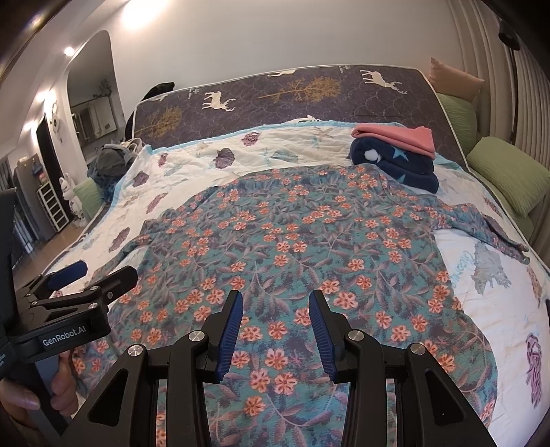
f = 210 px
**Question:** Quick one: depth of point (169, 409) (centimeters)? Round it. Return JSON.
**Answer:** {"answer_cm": 4}

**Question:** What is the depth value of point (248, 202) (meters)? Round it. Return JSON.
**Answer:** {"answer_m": 0.38}

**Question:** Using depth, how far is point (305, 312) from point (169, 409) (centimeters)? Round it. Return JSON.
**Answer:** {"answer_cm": 16}

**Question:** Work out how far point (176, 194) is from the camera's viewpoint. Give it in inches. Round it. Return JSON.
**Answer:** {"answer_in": 23}

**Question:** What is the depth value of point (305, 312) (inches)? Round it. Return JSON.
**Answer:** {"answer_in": 7}

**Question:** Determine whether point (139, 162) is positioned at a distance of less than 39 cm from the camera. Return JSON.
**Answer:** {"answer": false}

